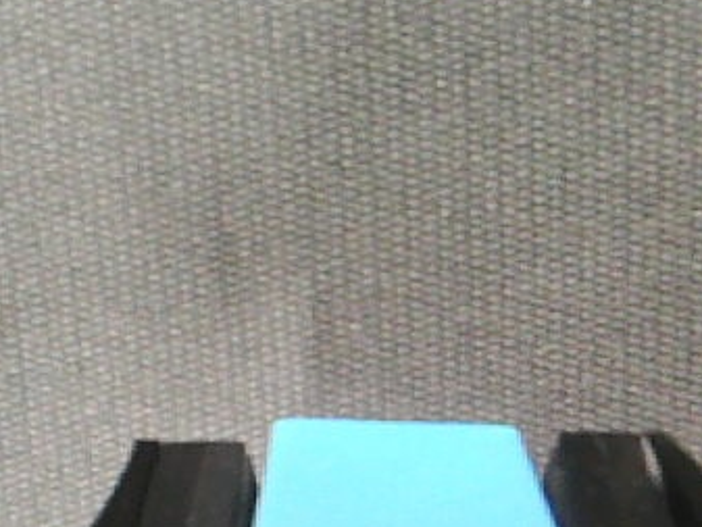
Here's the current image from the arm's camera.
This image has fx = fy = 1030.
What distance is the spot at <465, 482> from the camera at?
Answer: 10.1 centimetres.
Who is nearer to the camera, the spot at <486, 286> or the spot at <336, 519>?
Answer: The spot at <336, 519>.
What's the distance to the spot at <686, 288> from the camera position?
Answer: 15.1 centimetres.
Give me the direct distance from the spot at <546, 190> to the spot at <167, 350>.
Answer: 6.1 centimetres.
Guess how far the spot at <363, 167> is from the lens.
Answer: 14.8 centimetres.
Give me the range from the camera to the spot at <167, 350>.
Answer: 15.8 centimetres.
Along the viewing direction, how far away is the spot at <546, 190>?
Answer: 14.7 centimetres.
